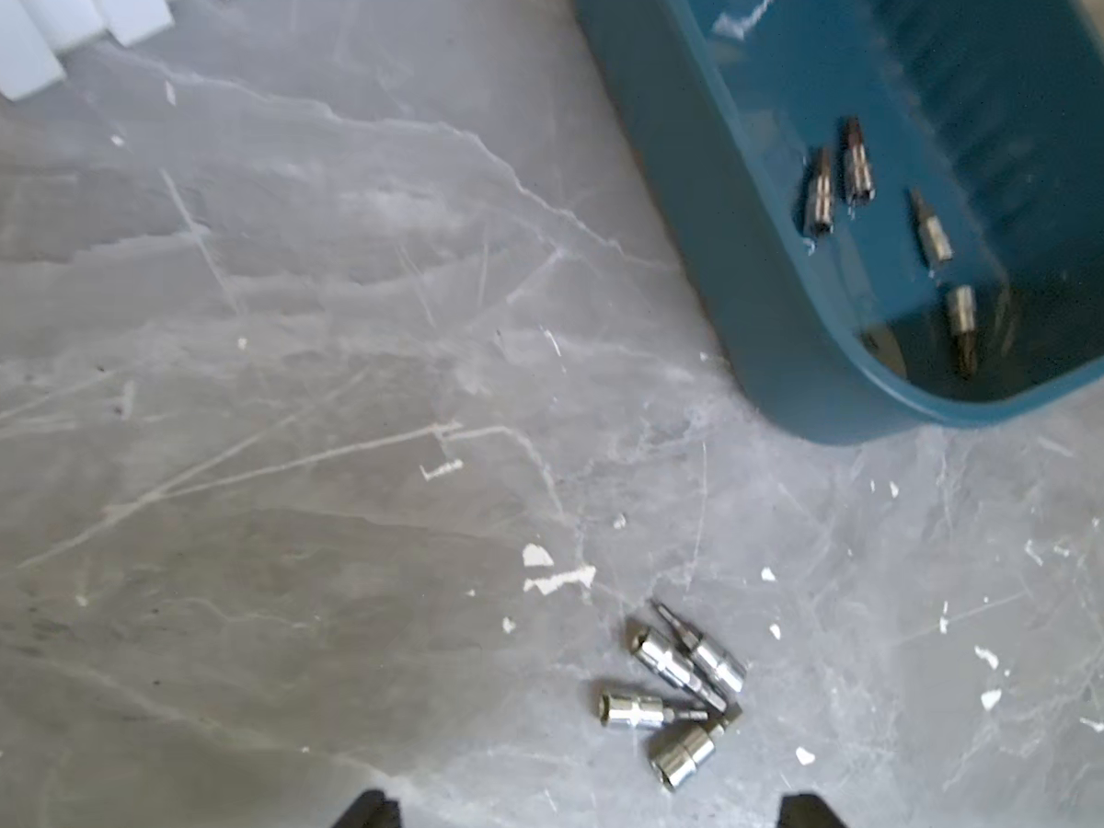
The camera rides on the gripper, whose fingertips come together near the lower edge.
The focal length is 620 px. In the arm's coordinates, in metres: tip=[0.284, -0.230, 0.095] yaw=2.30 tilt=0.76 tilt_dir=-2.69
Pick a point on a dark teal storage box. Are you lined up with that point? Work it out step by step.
Dark teal storage box: at (939, 40)
Spot straight below the gripper: (502, 744)
Offset right in the image ≈ 0.173 m
Offset up in the image ≈ 0.258 m
Image right, in the arm's axes = (cos(yaw), sin(yaw)) = (cos(2.30), sin(2.30)) = (-0.666, 0.746)
Image up, in the arm's axes = (-sin(yaw), cos(yaw)) = (-0.746, -0.666)
Move = offset right * image right + offset up * image up = 0.173 * (-0.666, 0.746) + 0.258 * (-0.746, -0.666) = (-0.308, -0.043) m
New position = tip + move = (0.284, -0.230) + (-0.308, -0.043) = (-0.024, -0.273) m
Distance to move = sqrt((-0.308)^2 + (-0.043)^2) = 0.311 m
Lined up (within 0.02 m)? 0.311 >= 0.02, so no
